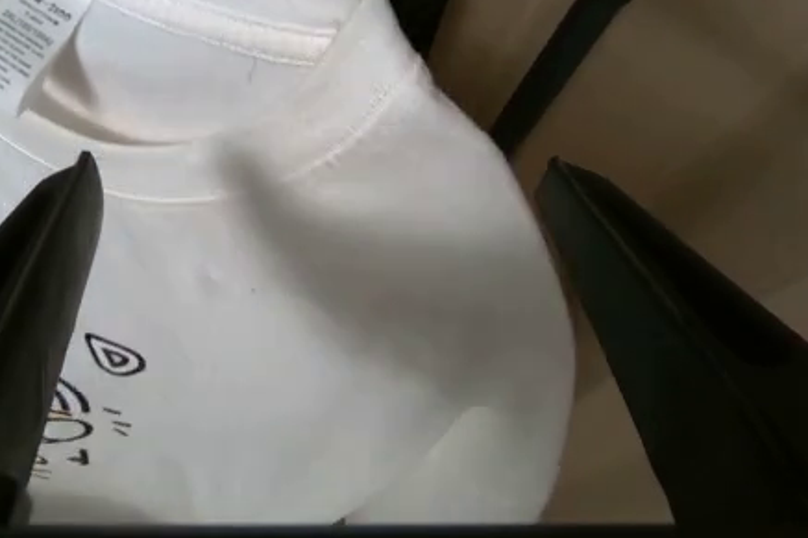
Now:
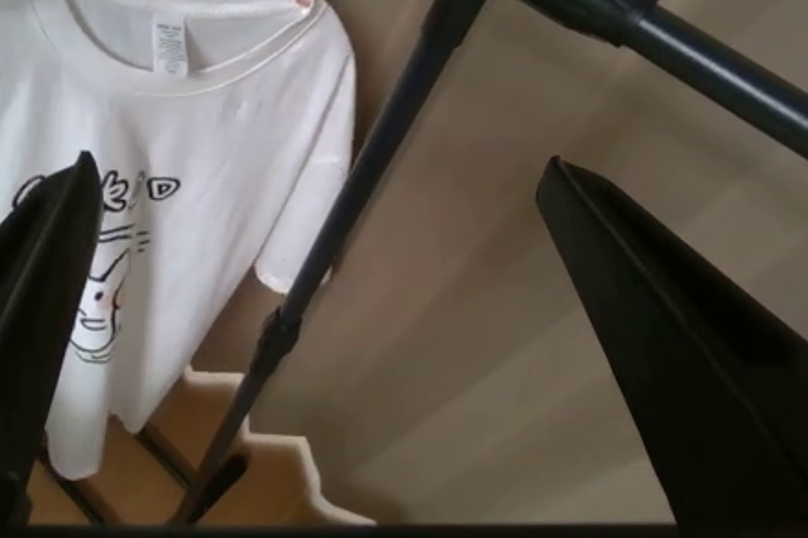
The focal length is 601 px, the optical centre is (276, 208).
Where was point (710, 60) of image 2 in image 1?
out of view
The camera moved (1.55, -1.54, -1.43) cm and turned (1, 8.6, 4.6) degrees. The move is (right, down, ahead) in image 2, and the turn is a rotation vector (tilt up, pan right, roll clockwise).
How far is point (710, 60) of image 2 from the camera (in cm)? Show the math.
Same point in image 1: out of view, so can't triangulate
Estimated depth ≈ 22.5 cm
